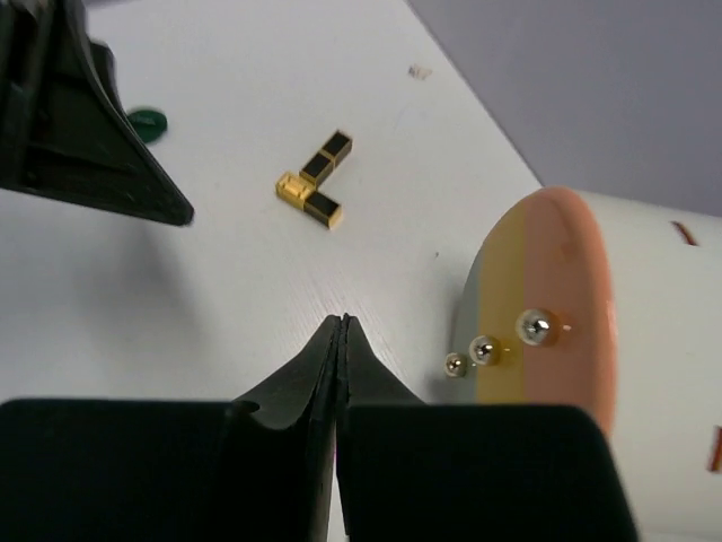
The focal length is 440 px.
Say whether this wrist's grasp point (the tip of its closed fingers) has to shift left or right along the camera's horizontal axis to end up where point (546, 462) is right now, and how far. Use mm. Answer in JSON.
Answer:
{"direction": "right", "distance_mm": 19}

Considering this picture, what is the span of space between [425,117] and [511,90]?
10.6 centimetres

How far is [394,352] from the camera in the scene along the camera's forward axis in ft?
1.487

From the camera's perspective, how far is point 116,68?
0.548m

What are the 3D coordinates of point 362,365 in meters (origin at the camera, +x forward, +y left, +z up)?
(0.101, 0.000, -0.020)

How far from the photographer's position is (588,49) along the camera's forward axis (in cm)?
40.9

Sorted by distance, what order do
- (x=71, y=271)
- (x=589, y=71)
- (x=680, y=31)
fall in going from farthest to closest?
(x=71, y=271)
(x=589, y=71)
(x=680, y=31)

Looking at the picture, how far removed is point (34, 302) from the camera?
0.437 meters

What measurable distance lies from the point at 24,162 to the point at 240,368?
10.60 inches

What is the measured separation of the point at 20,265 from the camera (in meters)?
0.448

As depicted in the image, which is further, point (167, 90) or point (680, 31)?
point (167, 90)

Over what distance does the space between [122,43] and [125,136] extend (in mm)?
440

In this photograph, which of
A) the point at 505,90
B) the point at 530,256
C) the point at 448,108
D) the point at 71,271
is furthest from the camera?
the point at 448,108

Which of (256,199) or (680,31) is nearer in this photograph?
(680,31)

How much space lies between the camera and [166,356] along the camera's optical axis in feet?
1.412

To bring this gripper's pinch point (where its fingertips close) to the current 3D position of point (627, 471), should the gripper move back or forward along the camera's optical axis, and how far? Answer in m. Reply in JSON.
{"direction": "forward", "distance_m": 0.056}

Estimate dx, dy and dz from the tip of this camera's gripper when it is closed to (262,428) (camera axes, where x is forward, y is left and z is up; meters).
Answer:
(-0.107, 0.003, 0.002)

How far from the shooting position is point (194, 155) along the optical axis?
514mm

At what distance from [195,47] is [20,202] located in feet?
0.930

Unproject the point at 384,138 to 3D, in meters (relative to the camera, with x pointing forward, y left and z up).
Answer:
(0.546, -0.028, 0.172)

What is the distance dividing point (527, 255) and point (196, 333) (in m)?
0.319

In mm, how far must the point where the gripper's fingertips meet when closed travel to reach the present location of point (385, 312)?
320

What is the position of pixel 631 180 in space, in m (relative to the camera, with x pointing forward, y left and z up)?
(0.428, -0.264, 0.095)

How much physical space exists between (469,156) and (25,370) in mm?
530

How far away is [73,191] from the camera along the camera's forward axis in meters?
0.228

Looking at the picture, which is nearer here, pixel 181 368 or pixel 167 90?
pixel 181 368

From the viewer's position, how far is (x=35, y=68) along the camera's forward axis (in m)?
0.205
